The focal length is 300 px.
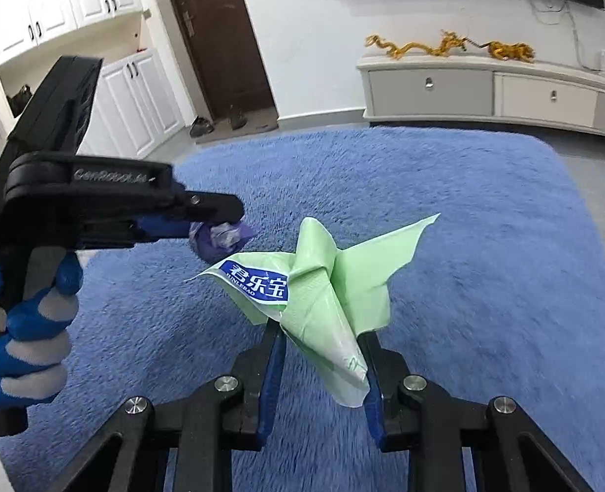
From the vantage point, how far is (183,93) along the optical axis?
90.43 inches

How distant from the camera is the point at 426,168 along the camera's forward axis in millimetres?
290

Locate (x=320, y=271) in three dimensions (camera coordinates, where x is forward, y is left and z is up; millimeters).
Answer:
(115, -7, -10)

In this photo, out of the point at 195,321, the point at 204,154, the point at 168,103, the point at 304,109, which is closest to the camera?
the point at 195,321

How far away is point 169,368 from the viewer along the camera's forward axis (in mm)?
192

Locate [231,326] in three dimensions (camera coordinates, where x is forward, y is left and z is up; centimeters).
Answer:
(20.7, 5.1, -5.7)

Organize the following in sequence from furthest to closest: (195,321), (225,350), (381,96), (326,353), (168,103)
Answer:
(168,103)
(381,96)
(195,321)
(225,350)
(326,353)

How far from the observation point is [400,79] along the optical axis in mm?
1162

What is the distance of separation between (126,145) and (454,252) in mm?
2394

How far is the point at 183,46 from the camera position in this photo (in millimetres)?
2116

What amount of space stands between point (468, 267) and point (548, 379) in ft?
0.321

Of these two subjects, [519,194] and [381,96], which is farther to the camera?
[381,96]

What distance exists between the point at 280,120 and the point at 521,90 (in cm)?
141.5

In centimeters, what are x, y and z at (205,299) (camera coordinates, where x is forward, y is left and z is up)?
(23.5, 7.9, -4.3)

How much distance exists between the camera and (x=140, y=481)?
0.156 feet

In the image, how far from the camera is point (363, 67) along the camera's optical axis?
3.838 feet

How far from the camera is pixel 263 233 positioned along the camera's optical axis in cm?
27.8

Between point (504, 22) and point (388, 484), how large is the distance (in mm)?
1788

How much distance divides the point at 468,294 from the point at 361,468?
124mm

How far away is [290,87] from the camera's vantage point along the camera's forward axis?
165.0 centimetres

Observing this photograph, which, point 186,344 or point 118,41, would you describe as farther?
point 118,41

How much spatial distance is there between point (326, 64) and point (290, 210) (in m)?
1.542

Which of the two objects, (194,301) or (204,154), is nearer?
(194,301)
